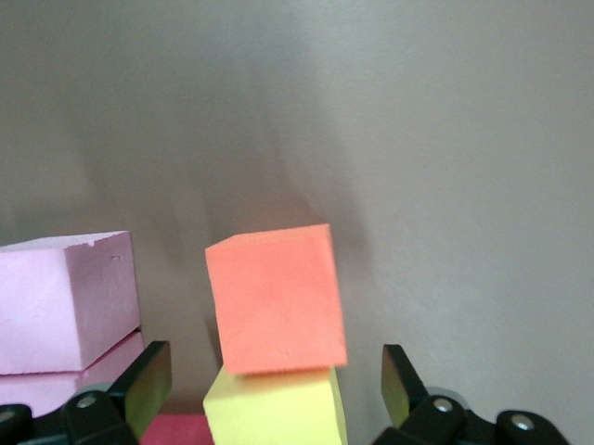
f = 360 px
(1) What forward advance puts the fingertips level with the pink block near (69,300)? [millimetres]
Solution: 12 mm
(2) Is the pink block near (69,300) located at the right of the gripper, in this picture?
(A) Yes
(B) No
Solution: (B) No
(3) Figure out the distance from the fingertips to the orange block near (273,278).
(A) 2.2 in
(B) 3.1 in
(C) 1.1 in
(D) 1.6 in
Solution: (D) 1.6 in
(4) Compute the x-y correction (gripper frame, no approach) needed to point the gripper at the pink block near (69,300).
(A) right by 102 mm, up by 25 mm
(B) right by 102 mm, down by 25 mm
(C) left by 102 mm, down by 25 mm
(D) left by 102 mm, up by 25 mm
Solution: (D) left by 102 mm, up by 25 mm
